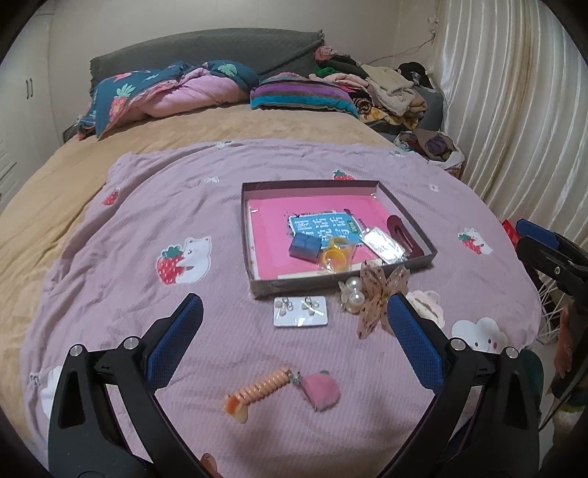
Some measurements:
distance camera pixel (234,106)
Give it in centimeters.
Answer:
Estimated at 110.5cm.
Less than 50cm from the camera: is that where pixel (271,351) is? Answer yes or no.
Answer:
Yes.
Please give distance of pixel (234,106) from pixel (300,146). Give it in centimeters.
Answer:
I'd say 72.4cm.
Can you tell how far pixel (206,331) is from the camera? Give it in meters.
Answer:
It's roughly 0.238m from the lens.
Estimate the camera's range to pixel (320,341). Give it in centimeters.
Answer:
Close to 24.3cm.
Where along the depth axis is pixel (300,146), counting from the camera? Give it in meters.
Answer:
Its depth is about 0.660m.
